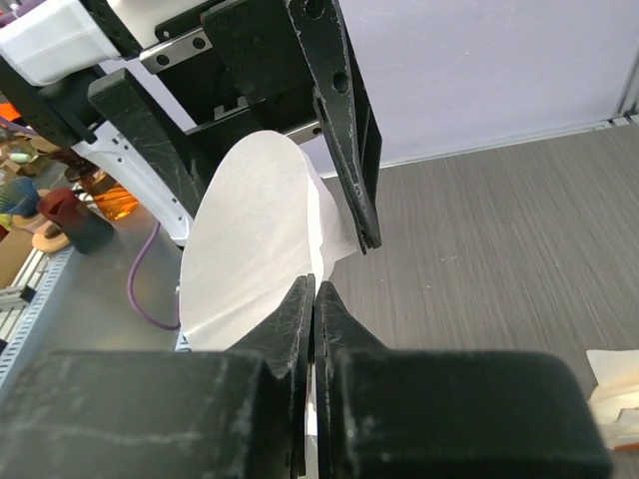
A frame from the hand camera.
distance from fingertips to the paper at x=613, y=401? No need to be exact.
Roughly 41 cm

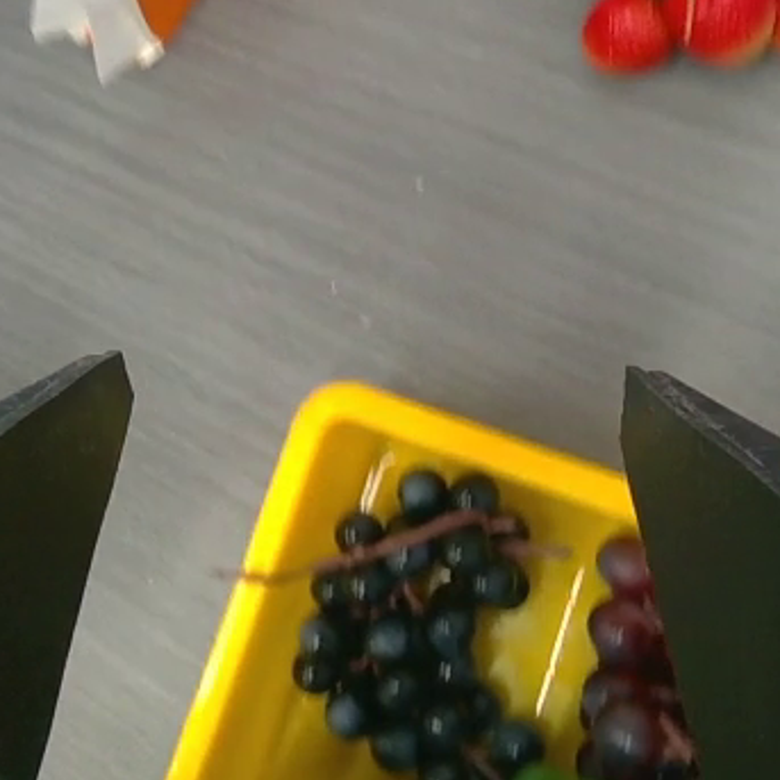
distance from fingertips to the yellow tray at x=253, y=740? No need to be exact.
Roughly 22 cm

